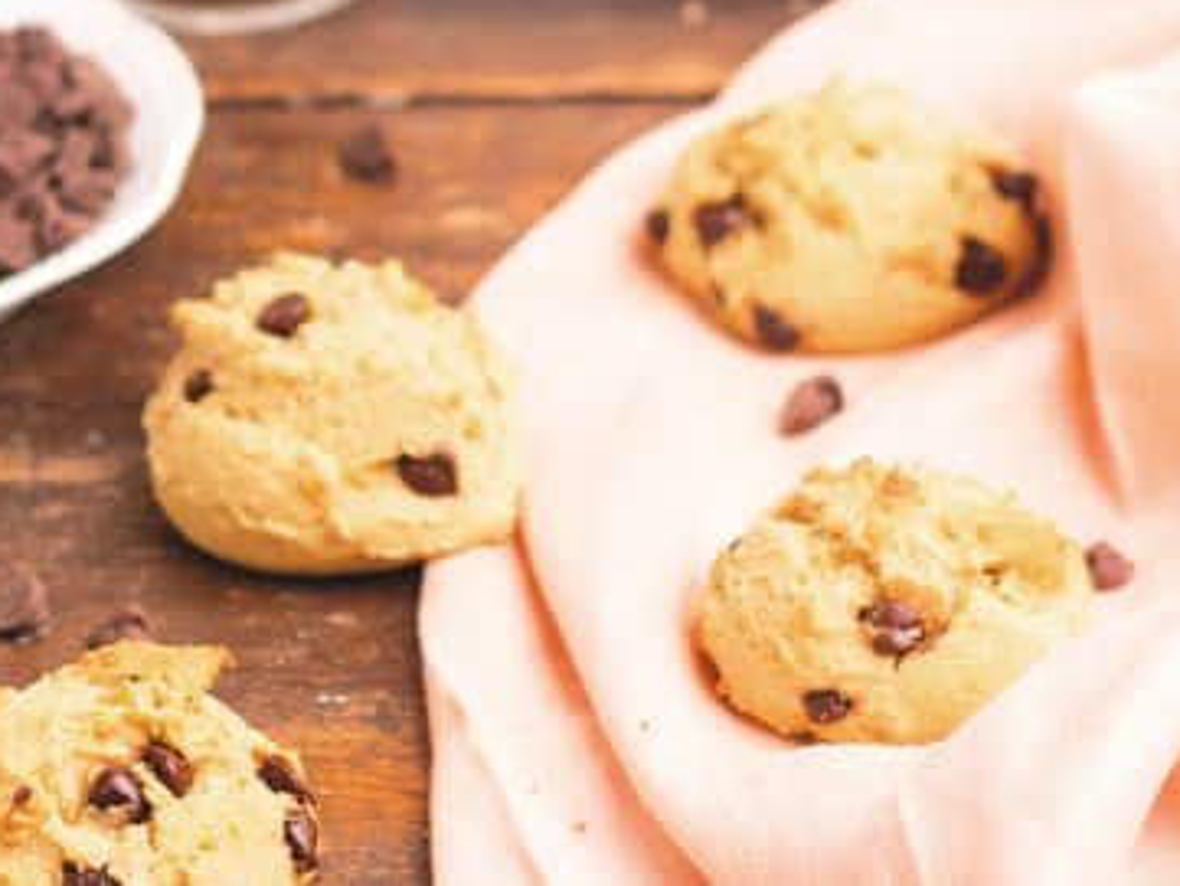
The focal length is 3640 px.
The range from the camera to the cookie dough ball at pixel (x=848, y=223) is 48.9 cm.
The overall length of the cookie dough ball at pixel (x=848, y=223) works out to 5.4 cm.
